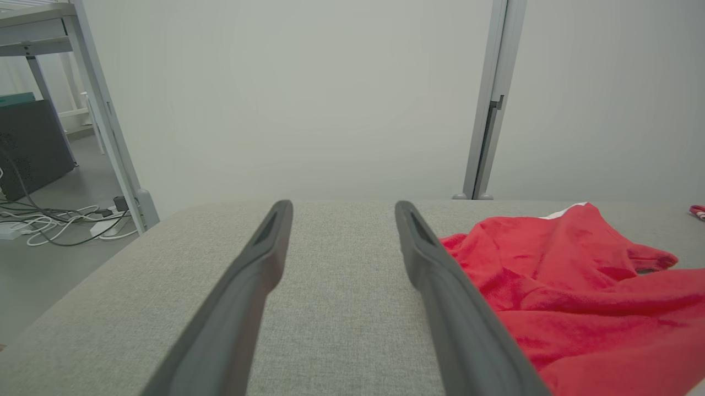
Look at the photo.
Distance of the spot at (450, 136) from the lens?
69.7 centimeters.
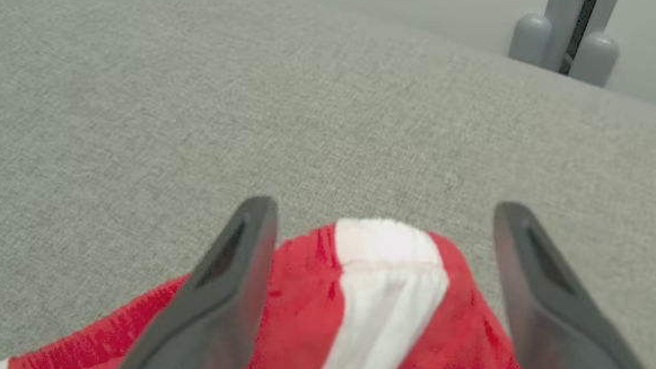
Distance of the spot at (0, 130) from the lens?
26.8 centimeters.
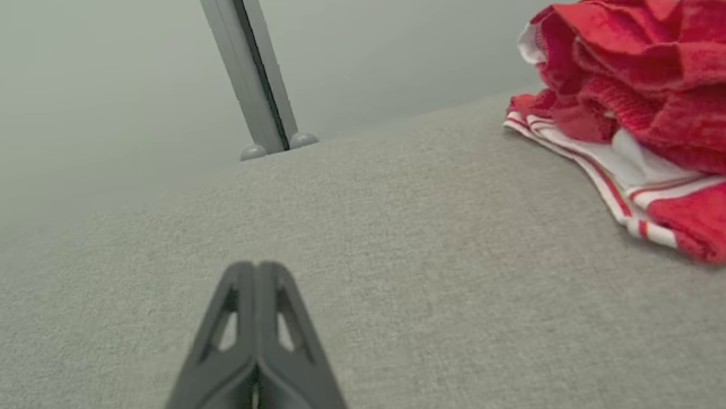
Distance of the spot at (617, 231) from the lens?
28.5 centimeters.
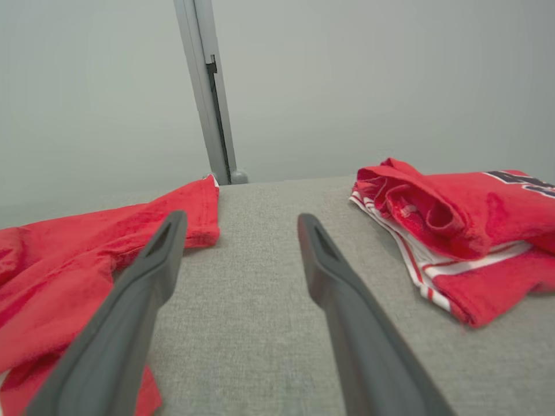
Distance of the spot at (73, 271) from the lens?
19.8 centimeters.
